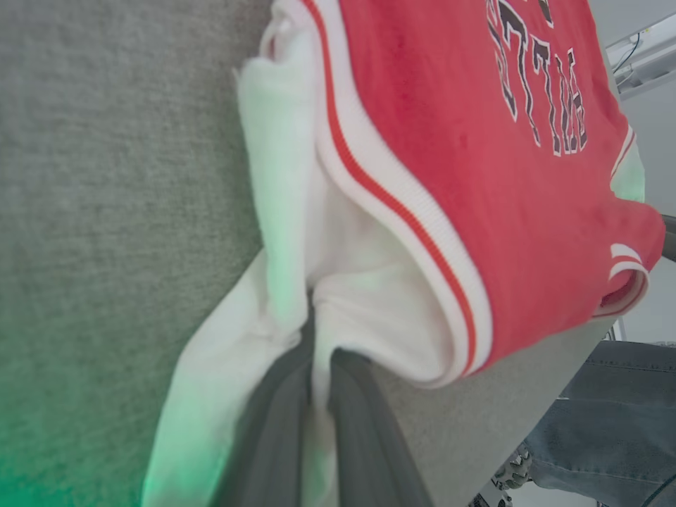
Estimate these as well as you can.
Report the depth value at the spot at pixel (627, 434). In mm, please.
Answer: 509 mm
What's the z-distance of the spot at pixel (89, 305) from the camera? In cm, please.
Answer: 6.2 cm
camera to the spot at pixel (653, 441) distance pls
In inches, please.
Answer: 19.1 in
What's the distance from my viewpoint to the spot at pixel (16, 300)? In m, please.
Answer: 0.054 m
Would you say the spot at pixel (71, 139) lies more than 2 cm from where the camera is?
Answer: Yes
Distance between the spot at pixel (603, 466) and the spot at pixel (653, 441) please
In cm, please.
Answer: 7.7 cm
